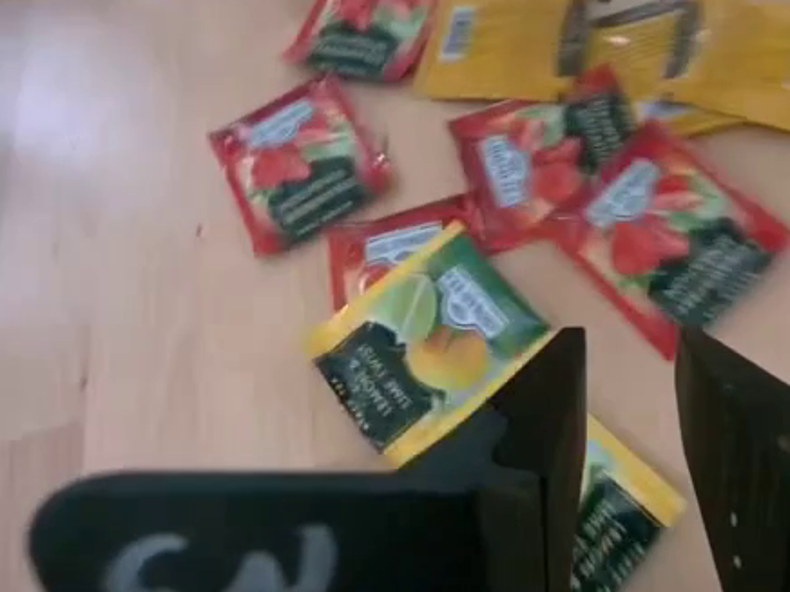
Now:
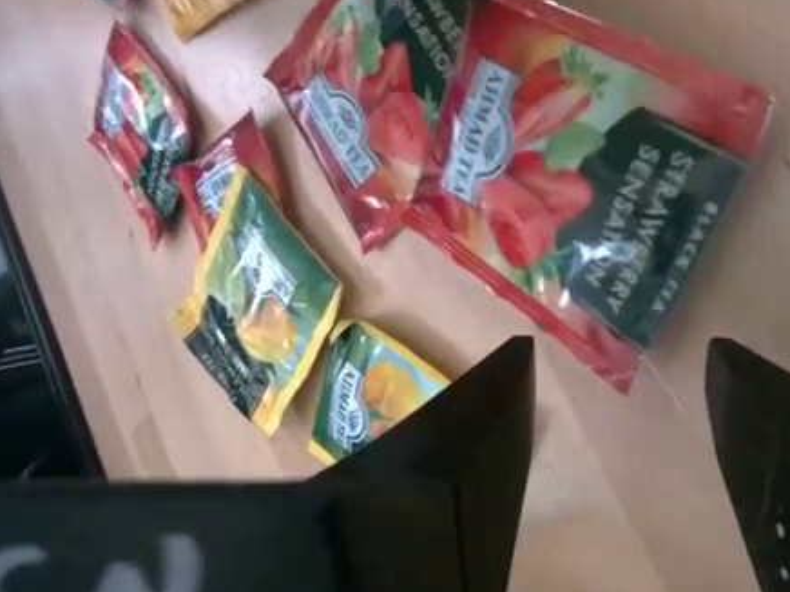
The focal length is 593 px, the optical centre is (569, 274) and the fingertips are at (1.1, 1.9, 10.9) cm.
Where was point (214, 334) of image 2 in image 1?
[362, 357]
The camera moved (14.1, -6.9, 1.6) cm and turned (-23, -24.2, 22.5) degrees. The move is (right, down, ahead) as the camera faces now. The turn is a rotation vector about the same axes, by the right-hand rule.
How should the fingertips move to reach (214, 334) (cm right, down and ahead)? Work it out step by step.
Match in image 1: (362, 357)
Lens distortion: small
Without the rotation = (362, 357) rotated by (23, 24.2, -22.5) degrees = (615, 141)
Parallax in x = 615 - 214 = 401 px
Pixels from centre = 615 - 569 = 46 px
Depth = (focal length * move right - pixels from centre * move ahead) / parallax = (593 * 14.1 - 46 * 1.6) / 401 = (8361.3 - 73.6) / 401 = 8287.7 / 401 = 20.7 cm
Right of the camera = (x - centre x) * depth / focal length = (214 - 569) * 20.7 / 593 = -12.4 cm
Down from the camera = (y - centre y) * depth / focal length = (334 - 274) * 20.7 / 593 = 2.1 cm
From the fingertips = (right, down, depth) - fingertips = (-12.4, 2.1, 20.7) - (1.1, 1.9, 10.9) = (-13.5, 0.2, 9.8) cm
Between the fingers? no
